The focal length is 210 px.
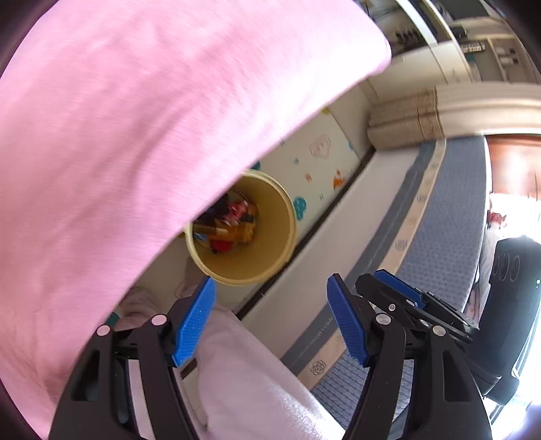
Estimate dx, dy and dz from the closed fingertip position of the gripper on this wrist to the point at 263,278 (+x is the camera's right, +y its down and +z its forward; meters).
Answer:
(-0.022, 0.099, 0.400)

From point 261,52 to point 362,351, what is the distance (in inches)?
12.29

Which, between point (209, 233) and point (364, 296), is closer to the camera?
point (364, 296)

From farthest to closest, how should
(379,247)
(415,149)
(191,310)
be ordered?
(415,149), (379,247), (191,310)

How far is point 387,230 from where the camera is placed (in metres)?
0.57

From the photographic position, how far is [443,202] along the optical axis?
46.8cm

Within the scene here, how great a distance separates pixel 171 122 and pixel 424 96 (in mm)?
1113

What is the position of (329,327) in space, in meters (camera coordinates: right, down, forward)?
(0.150, 0.258, 0.476)

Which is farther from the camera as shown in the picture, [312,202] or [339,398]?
[312,202]

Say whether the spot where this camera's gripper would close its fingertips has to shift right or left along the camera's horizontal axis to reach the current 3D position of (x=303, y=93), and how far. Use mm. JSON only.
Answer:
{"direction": "right", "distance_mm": 46}

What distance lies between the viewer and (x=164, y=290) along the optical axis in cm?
64.0

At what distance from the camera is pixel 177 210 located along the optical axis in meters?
0.21

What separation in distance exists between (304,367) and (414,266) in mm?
369

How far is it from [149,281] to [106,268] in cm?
53.0

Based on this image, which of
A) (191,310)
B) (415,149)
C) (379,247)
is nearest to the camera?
(191,310)

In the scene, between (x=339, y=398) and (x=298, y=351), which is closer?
(x=339, y=398)

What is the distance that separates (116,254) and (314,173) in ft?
2.76

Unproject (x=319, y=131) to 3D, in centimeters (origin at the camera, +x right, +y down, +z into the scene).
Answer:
(22.0, -44.2, 87.6)

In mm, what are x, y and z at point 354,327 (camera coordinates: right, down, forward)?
(36, 43, 77)

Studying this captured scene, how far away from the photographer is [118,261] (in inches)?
6.89

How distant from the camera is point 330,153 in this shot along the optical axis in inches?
36.16

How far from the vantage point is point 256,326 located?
0.68m

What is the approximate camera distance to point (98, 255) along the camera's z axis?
0.15 meters

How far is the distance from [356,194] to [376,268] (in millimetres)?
458

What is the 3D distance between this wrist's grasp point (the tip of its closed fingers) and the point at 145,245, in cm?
15.0

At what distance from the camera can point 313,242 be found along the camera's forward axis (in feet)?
2.74

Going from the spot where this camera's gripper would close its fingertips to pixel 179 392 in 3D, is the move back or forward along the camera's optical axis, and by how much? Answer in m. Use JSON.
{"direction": "back", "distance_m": 0.083}
